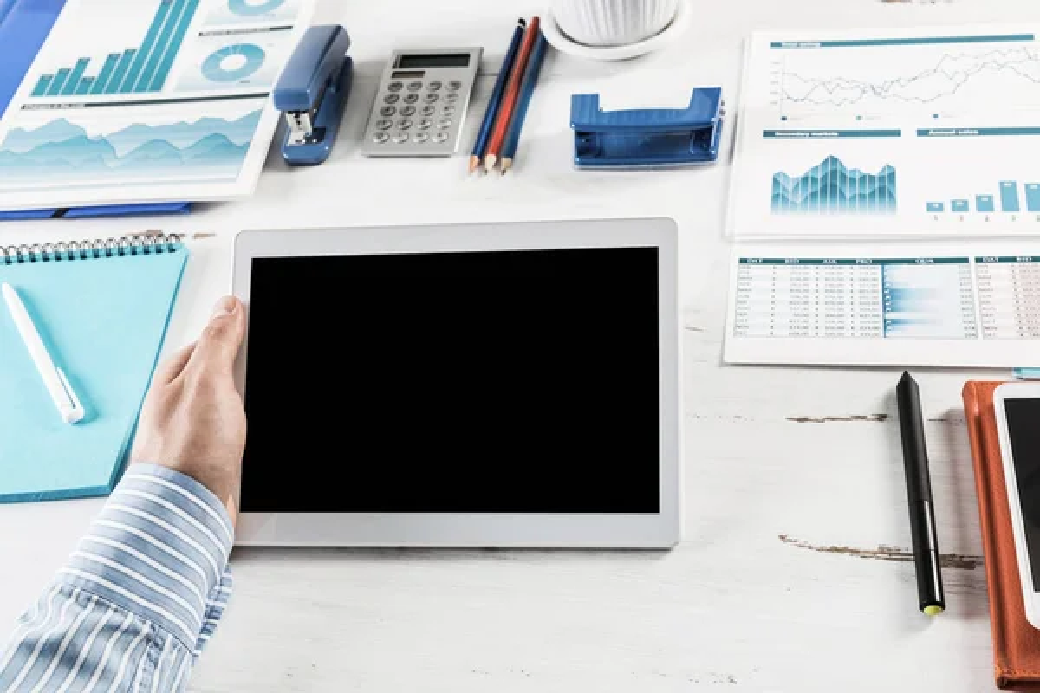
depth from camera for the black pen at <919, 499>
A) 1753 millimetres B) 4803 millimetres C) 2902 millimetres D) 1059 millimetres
D
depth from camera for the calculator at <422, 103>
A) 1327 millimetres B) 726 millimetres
A
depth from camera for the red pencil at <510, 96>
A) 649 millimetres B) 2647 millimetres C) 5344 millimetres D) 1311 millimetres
D
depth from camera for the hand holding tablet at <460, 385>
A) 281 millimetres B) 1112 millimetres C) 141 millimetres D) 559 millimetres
B
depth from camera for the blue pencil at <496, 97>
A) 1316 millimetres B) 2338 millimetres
A
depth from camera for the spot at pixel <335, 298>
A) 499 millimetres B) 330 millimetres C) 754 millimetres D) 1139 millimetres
D
